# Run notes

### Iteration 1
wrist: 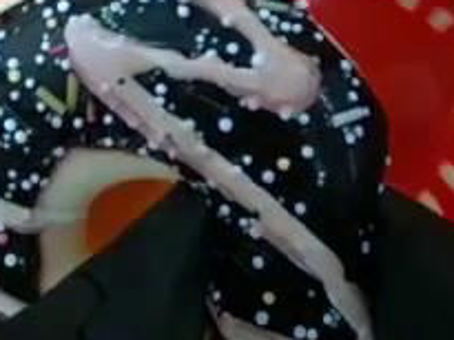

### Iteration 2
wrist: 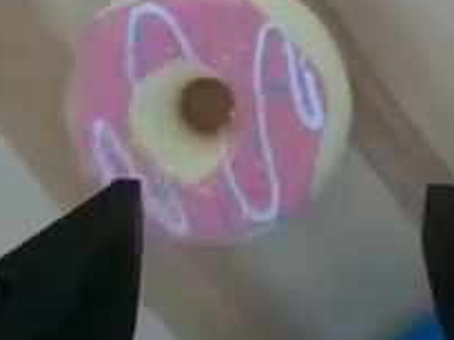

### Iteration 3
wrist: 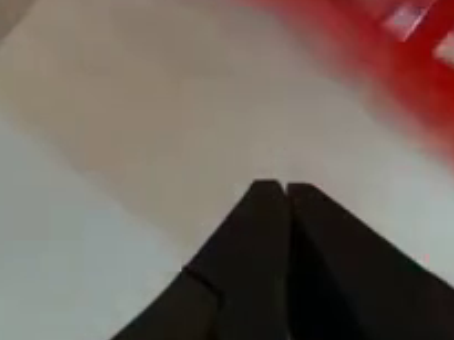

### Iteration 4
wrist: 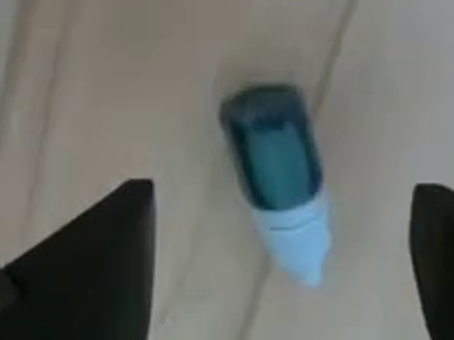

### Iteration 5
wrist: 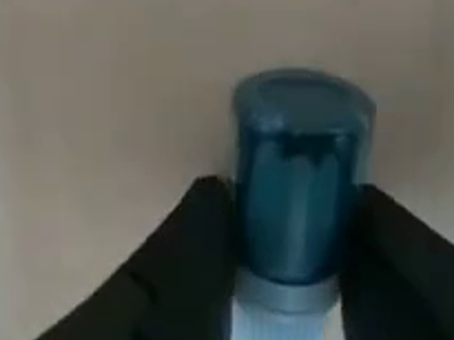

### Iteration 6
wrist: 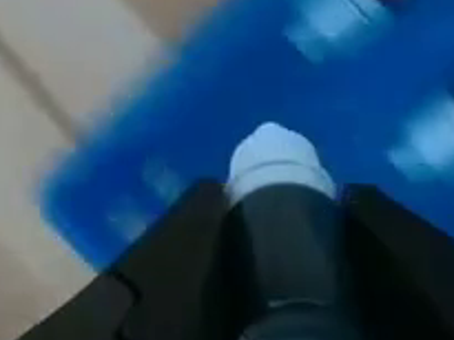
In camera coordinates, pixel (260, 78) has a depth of 0.21 m.
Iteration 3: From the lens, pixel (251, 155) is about 0.15 m away.
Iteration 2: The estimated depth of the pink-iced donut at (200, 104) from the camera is 0.22 m.
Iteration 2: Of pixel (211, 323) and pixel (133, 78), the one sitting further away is pixel (211, 323).
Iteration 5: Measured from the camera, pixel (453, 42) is 0.10 m away.
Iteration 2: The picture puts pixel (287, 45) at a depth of 0.20 m.
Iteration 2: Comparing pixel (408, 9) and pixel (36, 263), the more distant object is pixel (408, 9).
